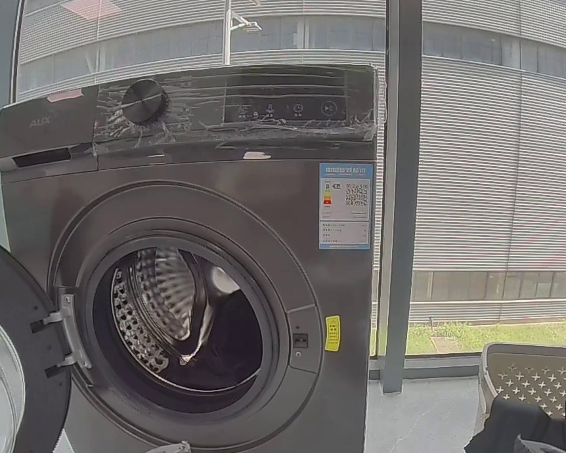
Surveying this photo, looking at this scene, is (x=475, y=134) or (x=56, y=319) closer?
(x=56, y=319)

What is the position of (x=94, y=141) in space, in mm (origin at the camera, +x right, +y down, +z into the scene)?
(-256, -119, 445)

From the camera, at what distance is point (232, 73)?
0.426 metres

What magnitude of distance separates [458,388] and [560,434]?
0.683m

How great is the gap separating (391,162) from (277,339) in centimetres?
65.8

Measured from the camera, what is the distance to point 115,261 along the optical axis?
0.483 meters

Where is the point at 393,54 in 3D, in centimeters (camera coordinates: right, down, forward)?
(29.0, -49.1, 88.2)

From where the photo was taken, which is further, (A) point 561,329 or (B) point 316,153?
(A) point 561,329

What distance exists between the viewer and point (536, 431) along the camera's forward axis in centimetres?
36.4

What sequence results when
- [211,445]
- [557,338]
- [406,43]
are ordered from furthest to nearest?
[557,338], [406,43], [211,445]

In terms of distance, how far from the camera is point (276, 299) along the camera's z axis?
1.531 ft

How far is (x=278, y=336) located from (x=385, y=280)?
0.611m

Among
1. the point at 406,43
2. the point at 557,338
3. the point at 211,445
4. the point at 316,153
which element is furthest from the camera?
the point at 557,338

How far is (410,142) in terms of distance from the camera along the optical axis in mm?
888

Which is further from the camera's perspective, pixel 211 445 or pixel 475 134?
pixel 475 134

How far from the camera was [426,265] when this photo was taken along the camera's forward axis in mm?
1037

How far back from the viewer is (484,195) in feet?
3.212

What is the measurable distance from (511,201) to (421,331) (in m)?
0.547

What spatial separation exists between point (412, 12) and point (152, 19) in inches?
31.97

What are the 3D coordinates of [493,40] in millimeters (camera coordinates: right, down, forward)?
(631, -617, 895)

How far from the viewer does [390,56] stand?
89.5 cm

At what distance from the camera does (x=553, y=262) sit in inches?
38.64

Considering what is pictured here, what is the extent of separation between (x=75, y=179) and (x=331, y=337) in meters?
0.429
